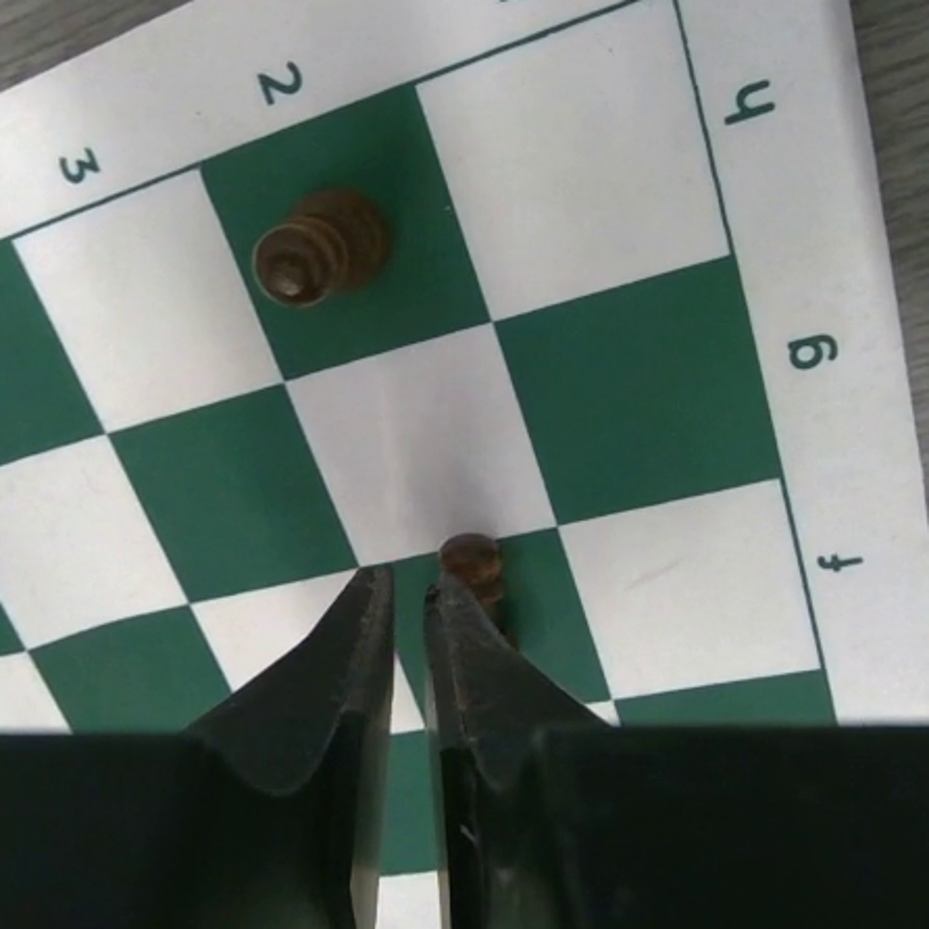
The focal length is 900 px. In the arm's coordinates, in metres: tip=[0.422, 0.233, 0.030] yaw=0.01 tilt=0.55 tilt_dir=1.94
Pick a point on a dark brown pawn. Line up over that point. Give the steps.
Dark brown pawn: pixel (319, 259)
Going straight down, the gripper lands at: (421, 555)
Gap right in the image ≈ -0.007 m
Gap up in the image ≈ 0.055 m
Image right, in the arm's axes = (cos(yaw), sin(yaw)) = (cos(0.01), sin(0.01)) = (1.000, 0.010)
Image up, in the arm's axes = (-sin(yaw), cos(yaw)) = (-0.010, 1.000)
Move = gap right × image right + gap up × image up = -0.007 × (1.000, 0.010) + 0.055 × (-0.010, 1.000) = (-0.008, 0.055) m
Goal = tip + move = (0.422, 0.233) + (-0.008, 0.055) = (0.414, 0.288) m
Distance to move = √((-0.008)² + 0.055²) = 0.056 m
Lined up before moving (within 0.02 m)? 0.056 ≥ 0.02, so no
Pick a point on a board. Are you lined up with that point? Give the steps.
Board: pixel (13, 473)
Going straight down, the gripper lands at: (421, 555)
Gap right in the image ≈ -0.080 m
Gap up in the image ≈ 0.011 m
Image right, in the arm's axes = (cos(yaw), sin(yaw)) = (cos(0.01), sin(0.01)) = (1.000, 0.010)
Image up, in the arm's axes = (-sin(yaw), cos(yaw)) = (-0.010, 1.000)
Move = gap right × image right + gap up × image up = -0.080 × (1.000, 0.010) + 0.011 × (-0.010, 1.000) = (-0.080, 0.010) m
Goal = tip + move = (0.422, 0.233) + (-0.080, 0.010) = (0.342, 0.243) m
Distance to move = √((-0.080)² + 0.010²) = 0.081 m
Lined up (within 0.02 m)? 0.081 ≥ 0.02, so no
